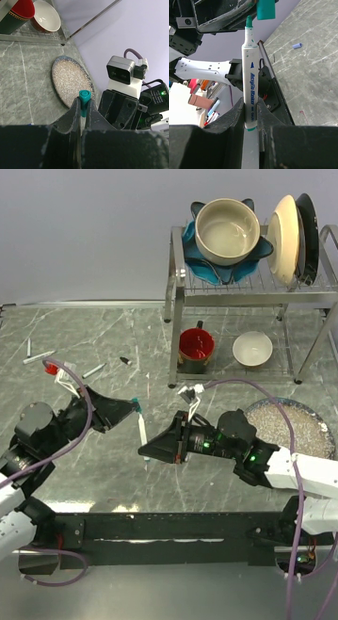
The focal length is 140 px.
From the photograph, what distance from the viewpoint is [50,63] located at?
21.81 inches

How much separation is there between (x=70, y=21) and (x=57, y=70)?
425 mm

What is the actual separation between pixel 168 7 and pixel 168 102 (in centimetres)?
56.8

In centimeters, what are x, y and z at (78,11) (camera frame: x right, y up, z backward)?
(-3.7, 42.2, -79.6)

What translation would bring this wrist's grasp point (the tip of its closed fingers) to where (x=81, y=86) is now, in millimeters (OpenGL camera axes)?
(-17, 9, -504)

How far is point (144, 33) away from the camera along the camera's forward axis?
0.678 m

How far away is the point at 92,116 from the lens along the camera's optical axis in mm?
94

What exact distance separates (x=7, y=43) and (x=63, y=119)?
429 mm

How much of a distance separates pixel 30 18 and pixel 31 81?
0.184 m

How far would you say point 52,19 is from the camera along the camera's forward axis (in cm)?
54.8

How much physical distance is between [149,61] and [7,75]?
64.0 centimetres

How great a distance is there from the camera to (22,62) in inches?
17.49

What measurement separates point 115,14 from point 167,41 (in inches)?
11.57

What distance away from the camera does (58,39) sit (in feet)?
2.134

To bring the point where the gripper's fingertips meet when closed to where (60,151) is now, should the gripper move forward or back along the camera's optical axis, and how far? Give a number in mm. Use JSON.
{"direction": "back", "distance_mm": 99}

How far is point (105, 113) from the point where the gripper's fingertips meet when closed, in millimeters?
86

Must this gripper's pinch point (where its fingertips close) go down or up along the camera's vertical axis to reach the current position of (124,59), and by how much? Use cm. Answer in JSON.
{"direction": "up", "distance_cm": 5.7}

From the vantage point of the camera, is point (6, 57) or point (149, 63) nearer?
point (6, 57)

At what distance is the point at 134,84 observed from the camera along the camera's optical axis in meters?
0.229

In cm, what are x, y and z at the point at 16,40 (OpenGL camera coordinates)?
(-21.7, 14.1, -45.2)

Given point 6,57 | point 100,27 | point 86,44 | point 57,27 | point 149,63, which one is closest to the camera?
point 6,57

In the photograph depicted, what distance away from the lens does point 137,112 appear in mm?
221

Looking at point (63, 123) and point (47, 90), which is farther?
point (47, 90)

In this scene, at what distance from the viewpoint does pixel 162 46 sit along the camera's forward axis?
659 millimetres

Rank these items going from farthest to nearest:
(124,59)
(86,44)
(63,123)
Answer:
(86,44)
(124,59)
(63,123)

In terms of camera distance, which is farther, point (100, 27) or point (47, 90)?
point (100, 27)

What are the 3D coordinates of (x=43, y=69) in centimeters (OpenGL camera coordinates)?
(-14.8, 5.4, -50.8)
